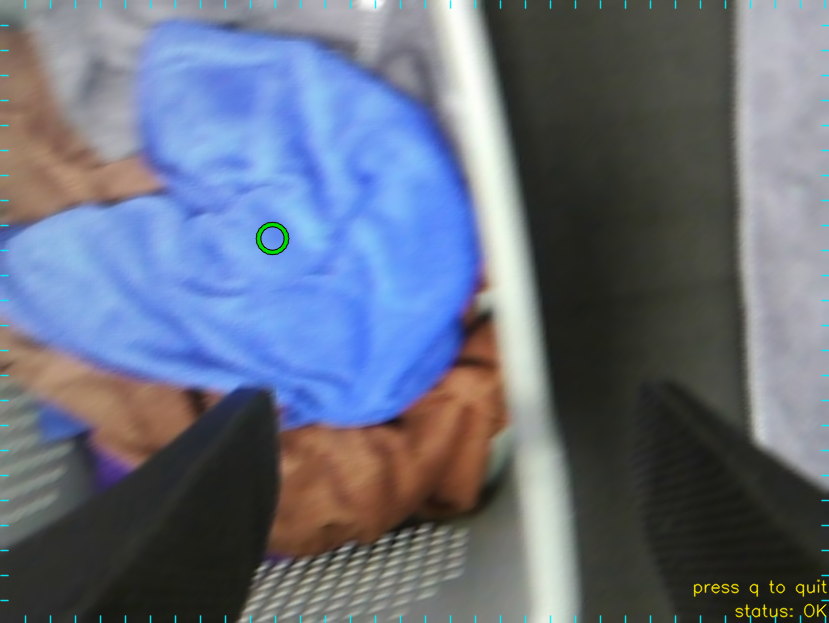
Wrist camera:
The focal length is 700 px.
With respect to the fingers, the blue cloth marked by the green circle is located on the left.
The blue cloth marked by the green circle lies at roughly 33 cm from the camera.
